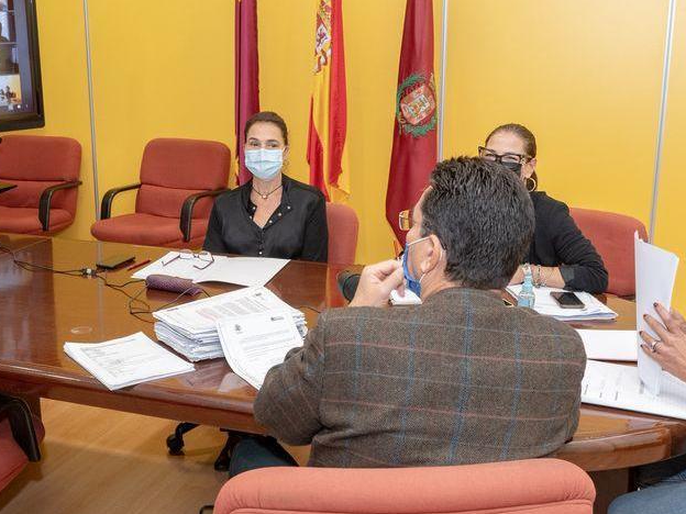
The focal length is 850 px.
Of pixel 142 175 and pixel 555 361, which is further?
pixel 142 175

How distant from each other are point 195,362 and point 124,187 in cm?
280

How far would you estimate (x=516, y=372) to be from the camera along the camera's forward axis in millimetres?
1340

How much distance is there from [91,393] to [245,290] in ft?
2.02

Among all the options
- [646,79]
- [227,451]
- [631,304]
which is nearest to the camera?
[631,304]

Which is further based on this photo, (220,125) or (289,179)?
(220,125)

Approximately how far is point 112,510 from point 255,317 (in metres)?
0.98

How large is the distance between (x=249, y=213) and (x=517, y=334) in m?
1.87

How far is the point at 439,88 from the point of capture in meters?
4.44

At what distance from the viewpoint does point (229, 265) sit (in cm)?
270

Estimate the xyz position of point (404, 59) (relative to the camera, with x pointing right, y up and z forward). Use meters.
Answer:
(0.30, 0.97, 4.18)

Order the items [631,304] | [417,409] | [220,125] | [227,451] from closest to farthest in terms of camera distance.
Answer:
[417,409] → [631,304] → [227,451] → [220,125]

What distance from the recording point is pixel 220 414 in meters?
1.74

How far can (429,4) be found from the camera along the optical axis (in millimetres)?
4103

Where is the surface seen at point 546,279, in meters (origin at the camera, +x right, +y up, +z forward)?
(0.61, -0.07, 2.61)

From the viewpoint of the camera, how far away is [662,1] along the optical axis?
13.2 feet

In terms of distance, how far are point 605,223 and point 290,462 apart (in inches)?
62.1

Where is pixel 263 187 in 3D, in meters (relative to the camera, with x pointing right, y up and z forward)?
(-0.29, 0.26, 3.09)

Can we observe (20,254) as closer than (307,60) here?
Yes

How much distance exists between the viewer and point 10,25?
3.96m

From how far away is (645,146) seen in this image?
418cm

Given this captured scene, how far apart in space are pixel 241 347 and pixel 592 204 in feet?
9.35

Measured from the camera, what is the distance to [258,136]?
3.05 meters
